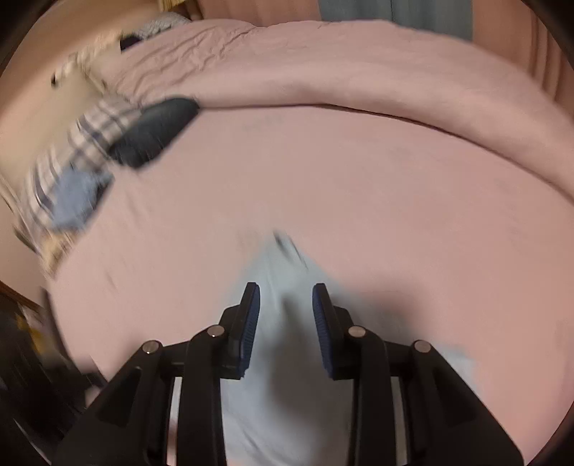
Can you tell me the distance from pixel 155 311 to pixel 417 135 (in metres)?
0.46

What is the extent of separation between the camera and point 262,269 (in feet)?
0.75

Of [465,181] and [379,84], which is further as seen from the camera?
[379,84]

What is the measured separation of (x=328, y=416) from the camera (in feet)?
0.45

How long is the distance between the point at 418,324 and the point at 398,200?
144mm

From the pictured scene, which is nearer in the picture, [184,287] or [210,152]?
[184,287]

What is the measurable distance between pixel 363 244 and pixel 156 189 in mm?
382

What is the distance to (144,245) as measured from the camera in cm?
31.0

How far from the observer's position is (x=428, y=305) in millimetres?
172

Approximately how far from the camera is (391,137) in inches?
11.29

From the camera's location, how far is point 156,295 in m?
0.25

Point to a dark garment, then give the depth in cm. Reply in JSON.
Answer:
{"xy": [154, 132], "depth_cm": 40.2}

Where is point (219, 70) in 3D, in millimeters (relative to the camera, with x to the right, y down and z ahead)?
(-197, -491, 505)

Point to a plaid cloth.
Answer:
(82, 143)

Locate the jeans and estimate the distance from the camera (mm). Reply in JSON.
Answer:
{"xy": [283, 358], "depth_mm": 176}

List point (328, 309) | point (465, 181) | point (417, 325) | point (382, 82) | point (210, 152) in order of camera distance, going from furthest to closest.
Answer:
point (210, 152), point (382, 82), point (465, 181), point (417, 325), point (328, 309)

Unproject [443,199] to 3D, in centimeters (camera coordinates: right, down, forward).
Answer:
(19.4, -4.3, 21.8)

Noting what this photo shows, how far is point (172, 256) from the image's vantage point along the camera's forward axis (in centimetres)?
27.8

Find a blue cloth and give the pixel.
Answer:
(76, 197)

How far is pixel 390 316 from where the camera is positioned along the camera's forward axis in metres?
0.17

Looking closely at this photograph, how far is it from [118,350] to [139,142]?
1.406 ft
